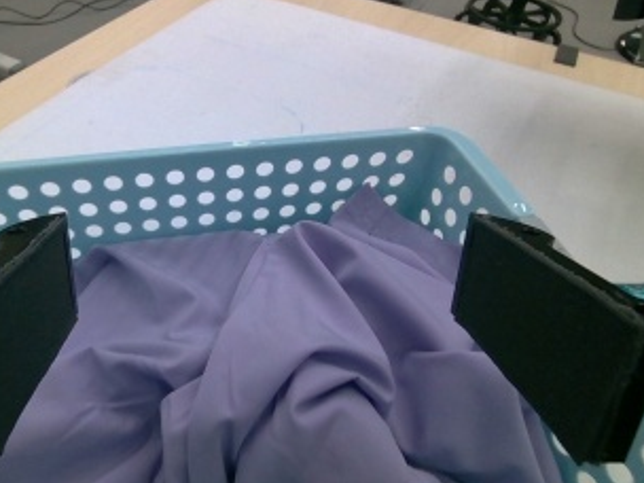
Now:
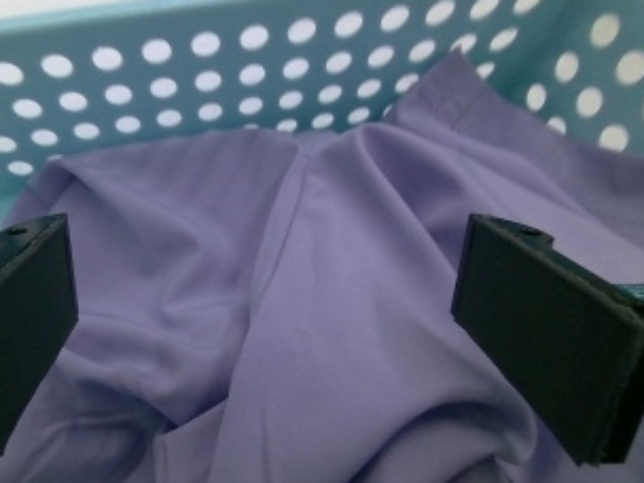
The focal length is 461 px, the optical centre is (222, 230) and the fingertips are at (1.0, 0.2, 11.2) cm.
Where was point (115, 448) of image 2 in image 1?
[132, 426]
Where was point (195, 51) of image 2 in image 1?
[199, 178]
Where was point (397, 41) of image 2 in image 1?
[326, 178]
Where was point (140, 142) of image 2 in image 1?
[158, 238]
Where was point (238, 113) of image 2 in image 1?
[225, 221]
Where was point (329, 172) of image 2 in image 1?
[281, 251]
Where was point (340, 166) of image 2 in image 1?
[287, 247]
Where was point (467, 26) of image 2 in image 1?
[370, 171]
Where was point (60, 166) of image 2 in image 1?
[102, 250]
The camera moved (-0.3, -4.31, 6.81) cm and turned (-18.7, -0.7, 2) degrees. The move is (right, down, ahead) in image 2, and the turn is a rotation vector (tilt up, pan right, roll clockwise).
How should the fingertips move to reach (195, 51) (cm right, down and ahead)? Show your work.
In image 1: (199, 178)
Lens distortion: small
With the camera's turn undone = (199, 178) rotated by (18.7, 0.7, -2) degrees = (198, 15)
Shift in y = 15 − 51 = -36 px
Pixels from centre = 15 − 230 = -215 px
Depth = (focal length × move down − pixels from centre × move ahead) / shift = (461 × (-4.31) − (-215) × 6.81) / (-36) = (-1986.91 − (-1464.15)) / (-36) = -522.76 / (-36) = 14.5 cm
Right of the camera = (x − centre x) × depth / focal length = (195 − 222) × 14.5 / 461 = -0.8 cm
Down from the camera = (y − centre y) × depth / focal length = (51 − 230) × 14.5 / 461 = -5.6 cm
Offset = (right, down, depth) − fingertips = (-0.8, -5.6, 14.5) − (1.0, 0.2, 11.2) = (-1.8, -5.8, 3.3) cm
Would closing now pinch that exact spot? no
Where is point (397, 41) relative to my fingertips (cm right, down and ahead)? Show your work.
In image 1: (326, 178)
Lens distortion: small
With the camera's turn undone = (326, 178) rotated by (18.7, 0.7, -2) degrees = (338, 9)
Shift in x = 338 − 397 = -59 px
Pixels from centre = 338 − 222 = 116 px
Depth = (focal length × move right − pixels from centre × move ahead) / shift = (461 × (-0.3) − 116 × 6.81) / (-59) = (-138.3 − 789.96) / (-59) = -928.26 / (-59) = 15.7 cm
Right of the camera = (x − centre x) × depth / focal length = (397 − 222) × 15.7 / 461 = 6.0 cm
Down from the camera = (y − centre y) × depth / focal length = (41 − 230) × 15.7 / 461 = -6.4 cm
Offset = (right, down, depth) − fingertips = (6.0, -6.4, 15.7) − (1.0, 0.2, 11.2) = (5.0, -6.6, 4.5) cm
Would closing now pinch that exact spot? no
